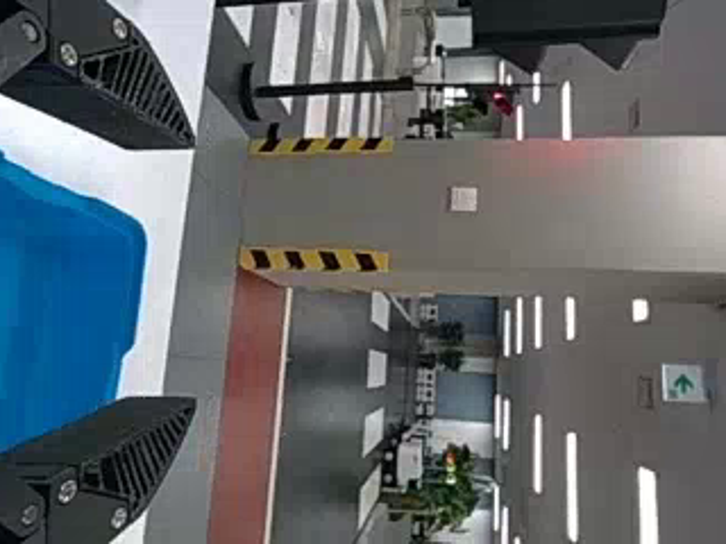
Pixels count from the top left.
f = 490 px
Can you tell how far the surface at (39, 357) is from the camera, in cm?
About 43.7 centimeters from the camera.
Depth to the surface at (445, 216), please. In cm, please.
I'd estimate 246.2 centimeters.
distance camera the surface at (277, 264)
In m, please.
It's about 2.603 meters away.
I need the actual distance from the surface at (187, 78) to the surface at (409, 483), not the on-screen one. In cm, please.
Around 928.5 centimeters.
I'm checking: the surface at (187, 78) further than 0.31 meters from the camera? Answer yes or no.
yes
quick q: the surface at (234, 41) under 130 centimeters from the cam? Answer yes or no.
no
